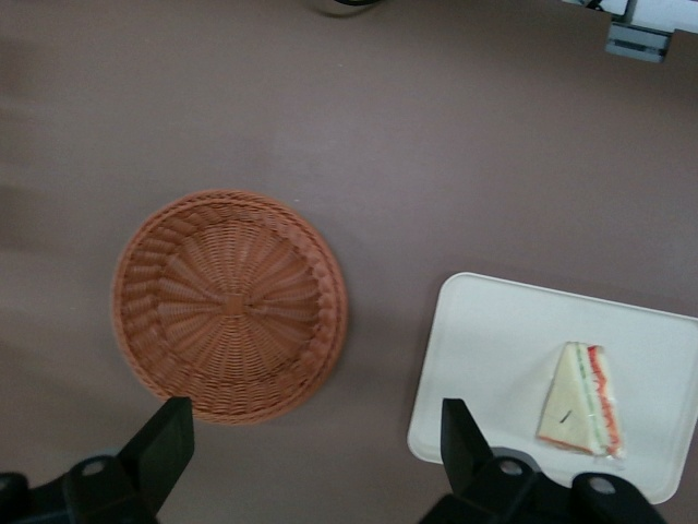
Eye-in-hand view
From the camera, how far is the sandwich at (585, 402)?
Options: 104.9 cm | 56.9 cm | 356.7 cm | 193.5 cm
56.9 cm
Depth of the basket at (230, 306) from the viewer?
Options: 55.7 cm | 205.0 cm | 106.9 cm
55.7 cm
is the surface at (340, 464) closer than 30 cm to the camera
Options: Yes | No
No
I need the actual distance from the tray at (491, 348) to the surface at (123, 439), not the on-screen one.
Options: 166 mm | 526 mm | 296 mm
526 mm
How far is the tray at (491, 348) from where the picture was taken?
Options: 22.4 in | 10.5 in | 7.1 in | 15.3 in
22.4 in
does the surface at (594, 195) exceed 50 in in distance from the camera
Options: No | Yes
No
